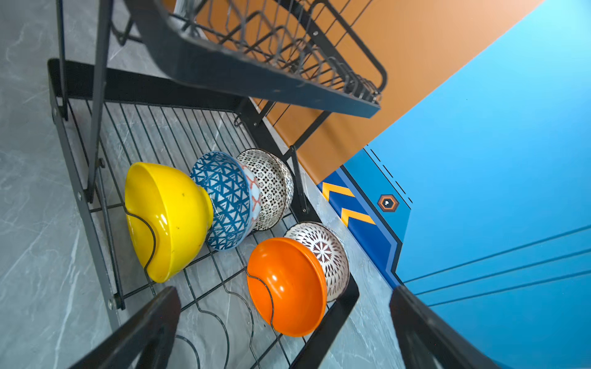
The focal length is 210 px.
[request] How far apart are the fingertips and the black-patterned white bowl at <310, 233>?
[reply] 21 centimetres.
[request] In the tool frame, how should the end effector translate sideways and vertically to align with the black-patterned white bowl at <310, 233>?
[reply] Right by 3 centimetres; down by 11 centimetres.
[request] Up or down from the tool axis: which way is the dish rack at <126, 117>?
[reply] Up.
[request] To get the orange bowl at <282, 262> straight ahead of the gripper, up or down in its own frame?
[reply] Down.
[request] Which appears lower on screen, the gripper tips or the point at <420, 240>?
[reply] The gripper tips.
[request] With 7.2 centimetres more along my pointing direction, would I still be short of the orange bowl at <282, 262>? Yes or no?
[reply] Yes.
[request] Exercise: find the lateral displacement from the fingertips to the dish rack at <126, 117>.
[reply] Left by 25 centimetres.
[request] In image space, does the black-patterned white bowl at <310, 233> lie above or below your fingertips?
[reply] Above.
